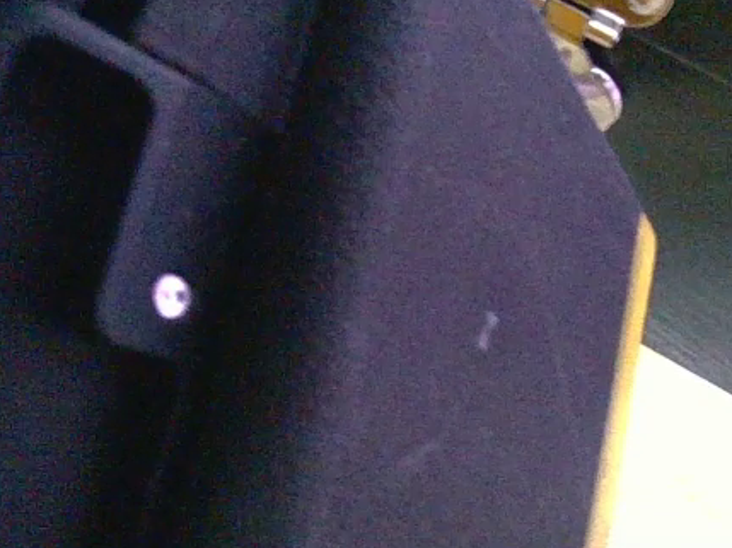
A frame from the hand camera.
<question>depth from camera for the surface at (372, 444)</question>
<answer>about 3.7 centimetres</answer>
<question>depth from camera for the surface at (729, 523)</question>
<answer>about 12.5 centimetres</answer>
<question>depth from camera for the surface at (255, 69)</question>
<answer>about 3.9 centimetres</answer>
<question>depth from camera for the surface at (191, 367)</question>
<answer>about 3.9 centimetres</answer>
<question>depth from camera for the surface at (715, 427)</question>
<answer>about 13.4 centimetres</answer>
